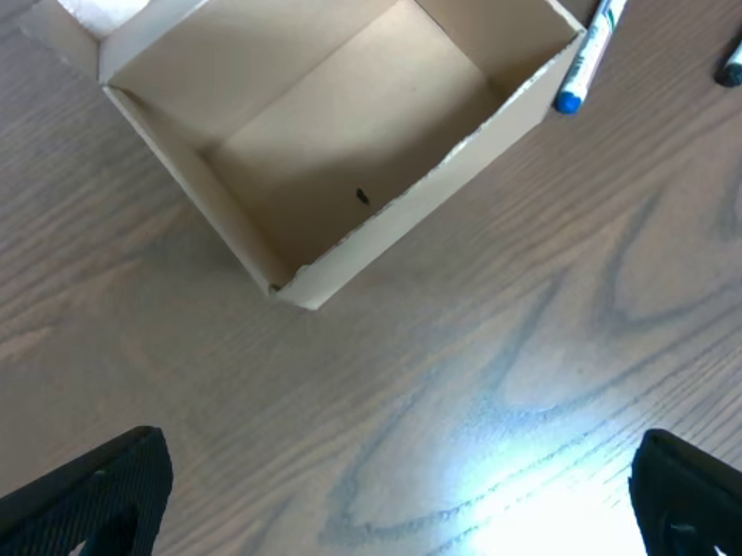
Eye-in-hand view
[INFO] the blue-capped white marker located at (x=583, y=70) offset from the fingertips along pointing direction (millimeters): 272
[INFO] L/R offset from the jaws to the blue-capped white marker located at (x=583, y=70) (millimeters; positive means right): +119
[INFO] the black-capped white marker located at (x=735, y=75) side relative to gripper (left/right): right
[INFO] the black-capped white marker located at (x=735, y=75) distance from lens (millimeters): 316
